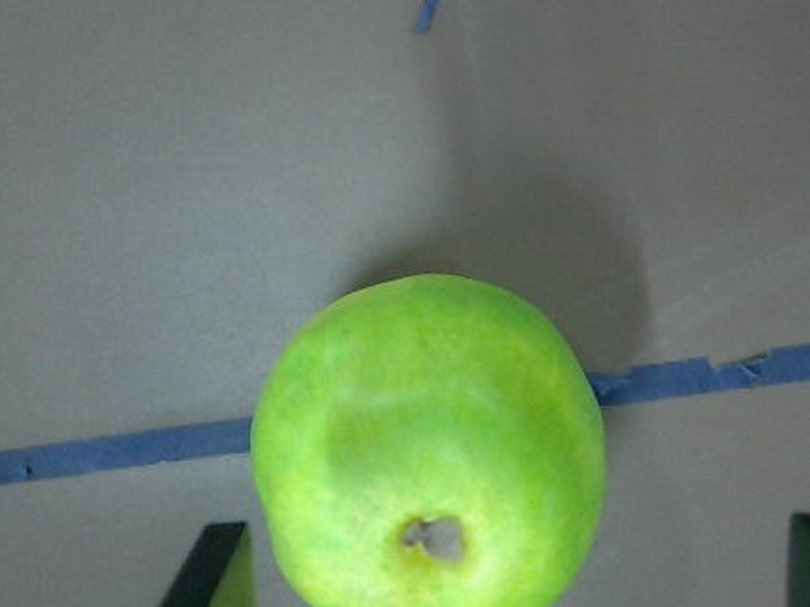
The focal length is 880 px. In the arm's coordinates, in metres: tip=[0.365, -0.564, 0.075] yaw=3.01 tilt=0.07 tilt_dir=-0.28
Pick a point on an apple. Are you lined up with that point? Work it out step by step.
Apple: at (429, 461)
Spot straight below the gripper: (515, 519)
Offset right in the image ~ -0.017 m
Offset up in the image ~ 0.012 m
Image right, in the arm's axes = (cos(yaw), sin(yaw)) = (cos(3.01), sin(3.01)) = (-0.991, 0.131)
Image up, in the arm's axes = (-sin(yaw), cos(yaw)) = (-0.131, -0.991)
Move = offset right * image right + offset up * image up = -0.017 * (-0.991, 0.131) + 0.012 * (-0.131, -0.991) = (0.015, -0.014) m
Target = tip + move = (0.365, -0.564) + (0.015, -0.014) = (0.380, -0.578) m
Distance to move = sqrt(0.015**2 + (-0.014)**2) = 0.021 m
Lined up (within 0.02 m)? 0.021 >= 0.02, so no
